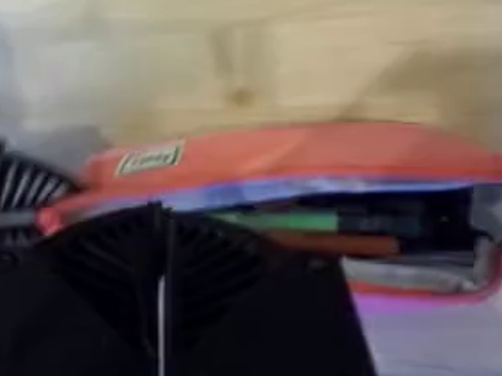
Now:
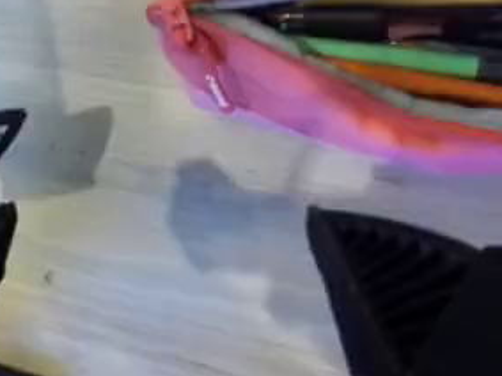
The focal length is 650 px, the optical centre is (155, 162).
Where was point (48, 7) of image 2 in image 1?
out of view
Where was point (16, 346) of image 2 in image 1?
out of view
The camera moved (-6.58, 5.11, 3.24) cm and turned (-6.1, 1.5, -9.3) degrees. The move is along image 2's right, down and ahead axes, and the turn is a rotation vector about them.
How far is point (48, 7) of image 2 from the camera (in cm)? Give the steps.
Same point in image 1: out of view, so can't triangulate
Depth ≈ 40.0 cm
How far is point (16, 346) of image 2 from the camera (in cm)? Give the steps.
Same point in image 1: out of view, so can't triangulate
Depth ≈ 42.8 cm
